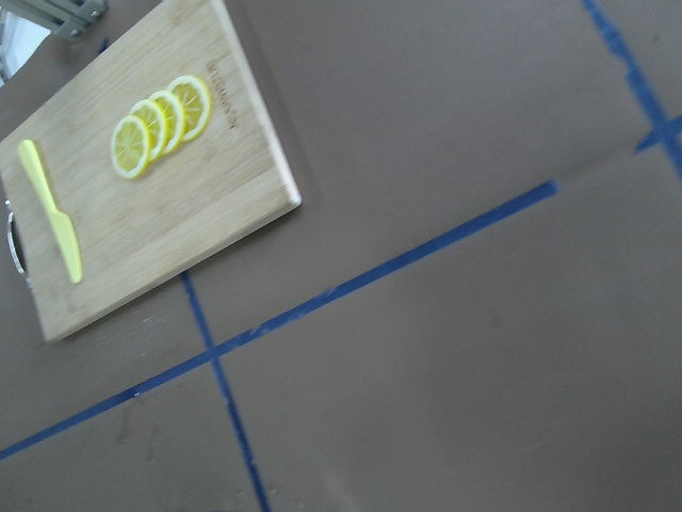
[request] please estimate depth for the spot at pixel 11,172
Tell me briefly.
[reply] The spot at pixel 11,172 sits about 0.557 meters away.
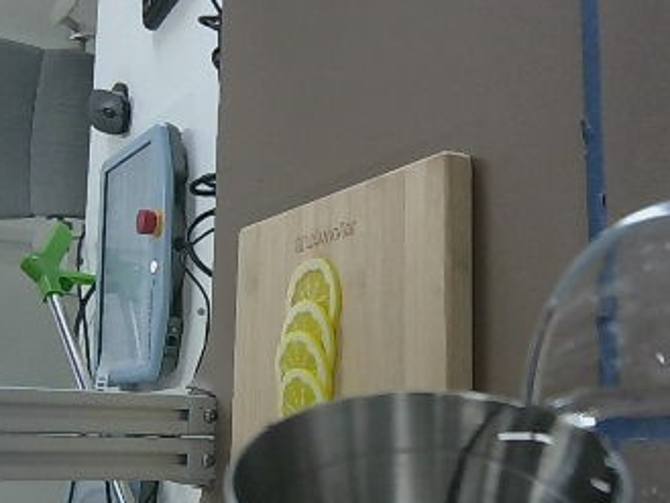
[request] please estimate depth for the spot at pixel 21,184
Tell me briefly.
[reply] The spot at pixel 21,184 sits about 2.247 meters away.
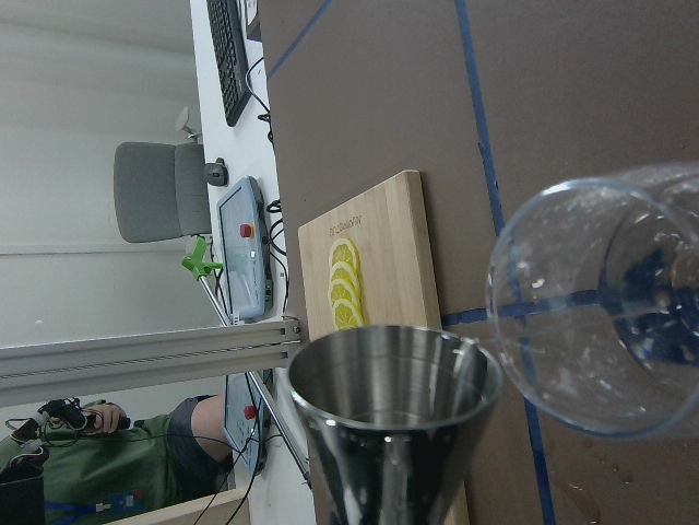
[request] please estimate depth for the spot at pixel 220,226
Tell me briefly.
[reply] The spot at pixel 220,226 sits about 1.249 meters away.
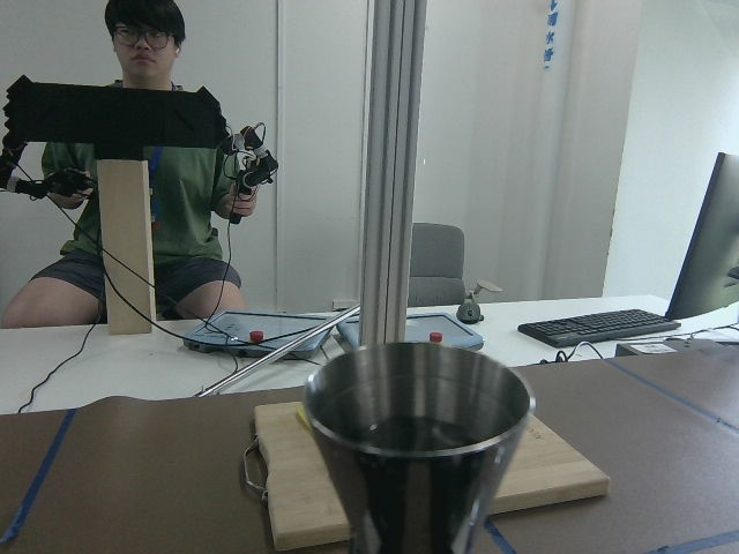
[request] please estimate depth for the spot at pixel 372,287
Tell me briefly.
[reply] The spot at pixel 372,287 sits about 0.729 meters away.
